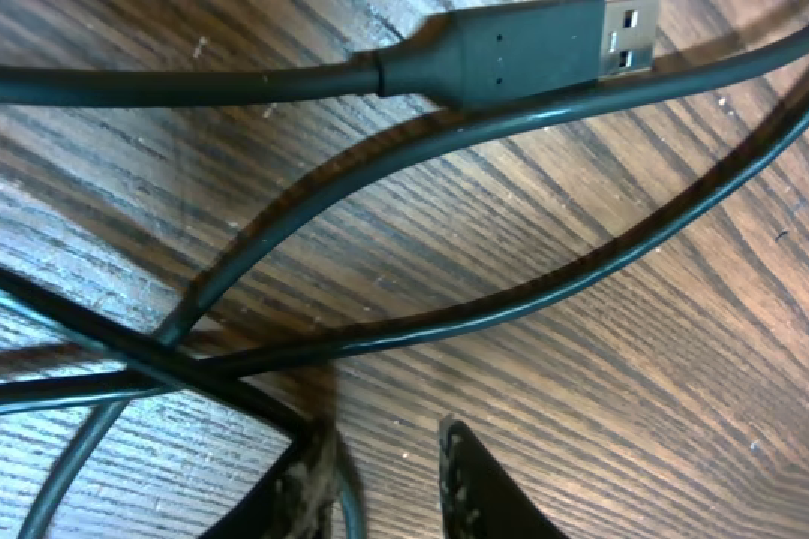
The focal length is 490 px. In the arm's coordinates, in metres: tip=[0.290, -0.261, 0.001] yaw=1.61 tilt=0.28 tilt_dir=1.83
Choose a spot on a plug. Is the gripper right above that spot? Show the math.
Plug: at (502, 53)
Where the gripper would land: (375, 410)
Error right in the image: about 0.021 m
Error up in the image: about 0.070 m
Image right, in the arm's axes = (cos(yaw), sin(yaw)) = (cos(1.61), sin(1.61)) = (-0.039, 0.999)
Image up, in the arm's axes = (-sin(yaw), cos(yaw)) = (-0.999, -0.039)
Move = error right * image right + error up * image up = 0.021 * (-0.039, 0.999) + 0.070 * (-0.999, -0.039) = (-0.071, 0.018) m
New position = tip + move = (0.290, -0.261) + (-0.071, 0.018) = (0.219, -0.243) m
Distance to move = sqrt((-0.071)^2 + 0.018^2) = 0.073 m
Lined up (within 0.02 m)? 0.073 >= 0.02, so no
